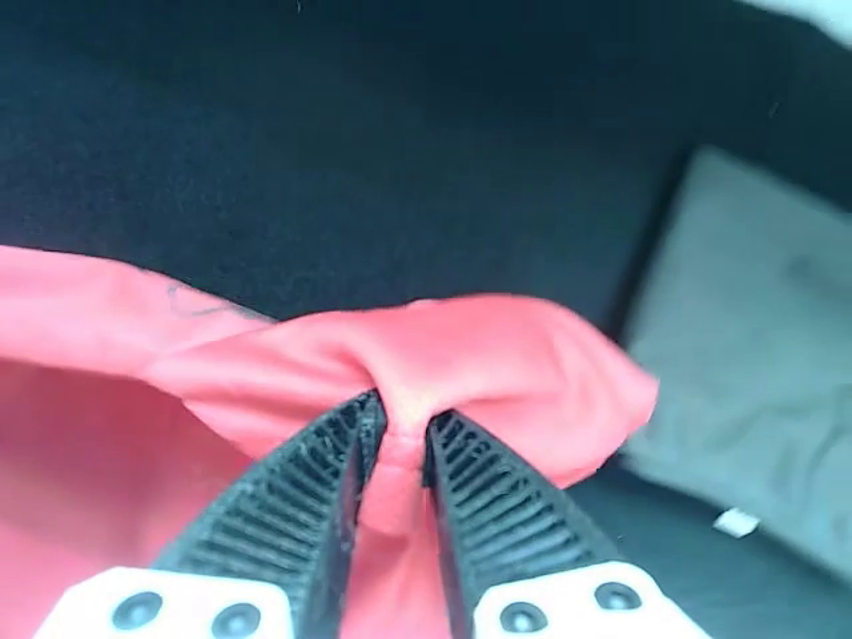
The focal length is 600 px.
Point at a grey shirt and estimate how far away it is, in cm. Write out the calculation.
Pixel: (759, 361)
Opposite edges: (735, 157), (735, 534)
Span in pixels = 534 - 157 = 377 px
Physical span ~ 18.1 cm
Depth = focal length * physical span / span in pixels = 600 * 18.1 / 377 = 28.8 cm
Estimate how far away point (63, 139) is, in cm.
28.3
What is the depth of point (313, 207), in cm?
28.8
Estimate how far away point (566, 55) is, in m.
0.303
